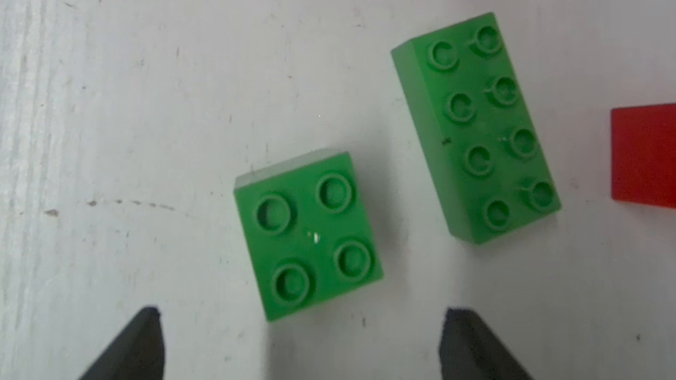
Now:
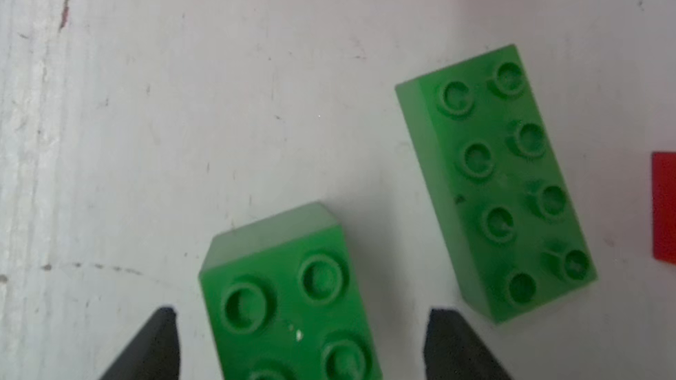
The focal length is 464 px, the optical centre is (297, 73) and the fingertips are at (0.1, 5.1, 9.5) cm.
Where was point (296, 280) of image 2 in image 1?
[314, 193]
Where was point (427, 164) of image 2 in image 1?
[418, 114]
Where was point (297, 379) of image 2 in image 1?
[315, 272]
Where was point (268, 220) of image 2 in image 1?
[283, 162]
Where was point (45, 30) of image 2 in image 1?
[87, 0]
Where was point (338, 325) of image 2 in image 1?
[347, 232]
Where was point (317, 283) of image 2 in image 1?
[330, 196]
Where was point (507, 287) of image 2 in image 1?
[485, 212]
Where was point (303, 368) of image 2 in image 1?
[319, 264]
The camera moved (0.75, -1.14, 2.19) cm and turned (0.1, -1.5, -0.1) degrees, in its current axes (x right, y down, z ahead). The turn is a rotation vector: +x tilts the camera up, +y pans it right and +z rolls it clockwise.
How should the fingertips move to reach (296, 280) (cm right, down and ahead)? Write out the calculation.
In image 1: (314, 193)
Lens distortion: small
Without the rotation = (314, 193) rotated by (-0.1, 1.5, 0.1) degrees = (326, 194)
Shift in y = 194 - 280 = -86 px
Pixels from centre = 194 - 73 = 121 px
Depth = (focal length × move down - pixels from centre × move ahead) / shift = (464 × (-1.14) - 121 × 2.19) / (-86) = (-528.96 - 264.99) / (-86) = -793.95 / (-86) = 9.2 cm
Right of the camera ≈ 0.0 cm
Down from the camera ≈ 3.9 cm
From the fingertips = (right, down, depth) - fingertips = (0.0, 3.9, 9.2) - (0.1, 5.1, 9.5) = (-0.1, -1.2, -0.3) cm
Would the fingertips close on that exact spot? maybe
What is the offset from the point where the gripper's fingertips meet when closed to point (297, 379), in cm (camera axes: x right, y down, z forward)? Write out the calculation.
In image 1: (315, 272)
Lens distortion: small
Without the rotation = (315, 272) rotated by (-0.1, 1.5, 0.1) degrees = (327, 273)
Shift in y = 273 - 379 = -106 px
Pixels from centre = 273 - 73 = 200 px
Depth = (focal length × move down - pixels from centre × move ahead) / shift = (464 × (-1.14) - 200 × 2.19) / (-106) = (-528.96 - 438) / (-106) = -966.96 / (-106) = 9.1 cm
Right of the camera ≈ 0.0 cm
Down from the camera ≈ 5.6 cm
From the fingertips = (right, down, depth) - fingertips = (0.0, 5.6, 9.1) - (0.1, 5.1, 9.5) = (-0.1, 0.5, -0.4) cm
Would the fingertips close on that exact spot? yes
